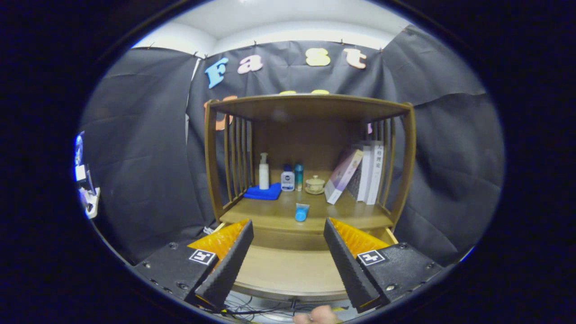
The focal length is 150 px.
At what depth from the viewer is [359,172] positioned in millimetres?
503

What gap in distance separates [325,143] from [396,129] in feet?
2.10

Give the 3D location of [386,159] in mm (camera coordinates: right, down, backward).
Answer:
(329, -18, -427)

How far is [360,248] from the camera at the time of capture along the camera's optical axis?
0.08m

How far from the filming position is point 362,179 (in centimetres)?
48.9

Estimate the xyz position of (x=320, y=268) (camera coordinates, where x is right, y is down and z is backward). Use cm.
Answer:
(7.8, 33.4, -29.0)

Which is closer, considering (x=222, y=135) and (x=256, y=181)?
(x=256, y=181)

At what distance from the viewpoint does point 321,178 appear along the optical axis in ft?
2.19

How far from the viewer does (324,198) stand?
56.4 centimetres

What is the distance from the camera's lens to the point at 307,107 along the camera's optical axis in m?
0.40

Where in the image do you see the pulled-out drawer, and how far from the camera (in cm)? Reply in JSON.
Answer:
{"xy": [288, 270], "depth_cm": 28.9}

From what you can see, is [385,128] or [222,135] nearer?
[385,128]

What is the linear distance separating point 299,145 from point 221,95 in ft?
2.88

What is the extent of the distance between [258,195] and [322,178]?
1.008ft

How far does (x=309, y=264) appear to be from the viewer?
1.021 feet

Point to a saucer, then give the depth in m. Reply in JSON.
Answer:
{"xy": [319, 192], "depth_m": 0.597}

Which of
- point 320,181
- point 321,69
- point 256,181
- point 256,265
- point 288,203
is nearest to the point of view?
point 256,265

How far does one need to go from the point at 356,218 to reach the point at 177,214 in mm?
1305

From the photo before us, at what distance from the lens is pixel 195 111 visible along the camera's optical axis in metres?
0.93
